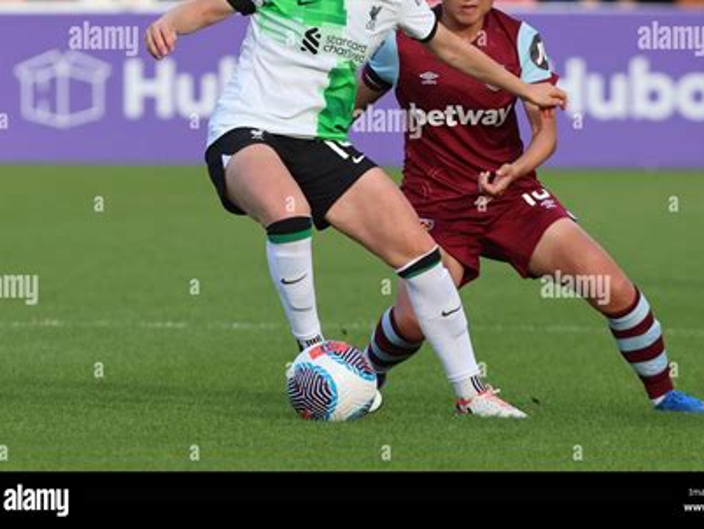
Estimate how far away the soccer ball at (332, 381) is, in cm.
860.9
